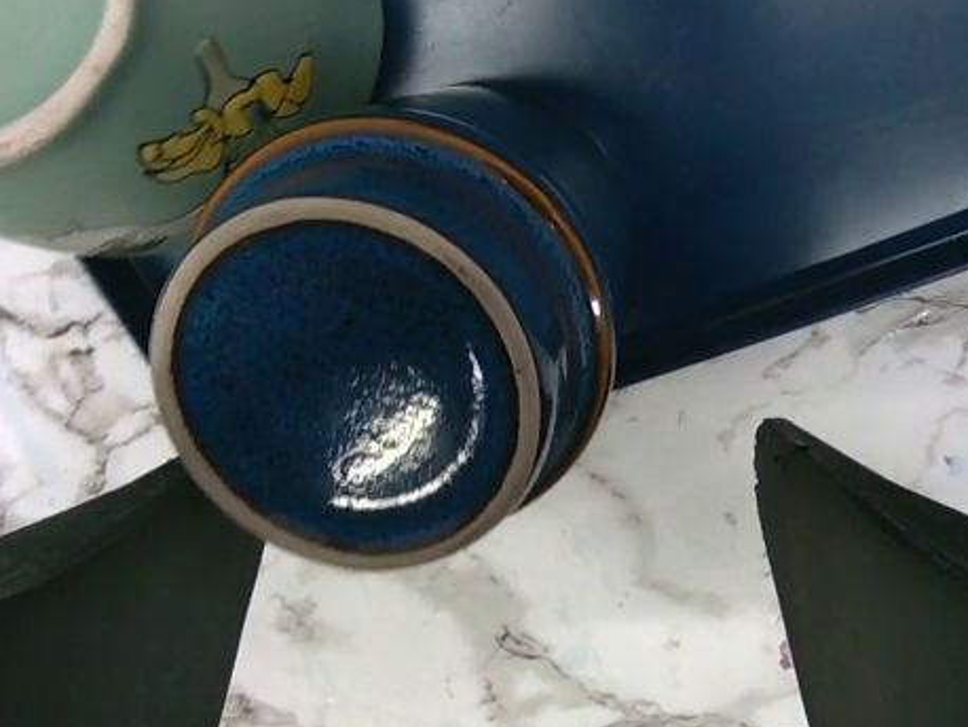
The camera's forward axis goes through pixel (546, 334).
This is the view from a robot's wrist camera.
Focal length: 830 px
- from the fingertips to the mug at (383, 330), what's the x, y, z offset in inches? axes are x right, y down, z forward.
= -0.5, -0.8, -2.0
